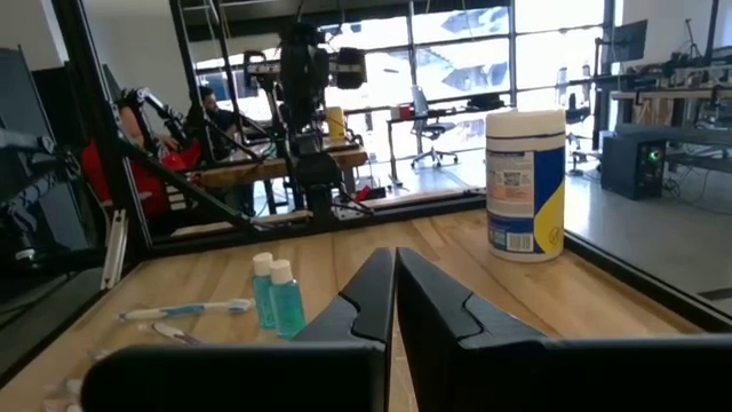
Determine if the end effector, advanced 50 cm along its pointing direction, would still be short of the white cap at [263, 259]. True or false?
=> False.
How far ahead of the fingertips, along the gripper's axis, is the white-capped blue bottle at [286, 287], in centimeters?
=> 25.0 cm.
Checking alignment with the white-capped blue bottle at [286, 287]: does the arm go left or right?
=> Left.
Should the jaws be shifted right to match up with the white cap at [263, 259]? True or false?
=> False.
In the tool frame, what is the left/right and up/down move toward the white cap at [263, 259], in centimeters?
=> 12.8 cm to the left, 15.6 cm down.
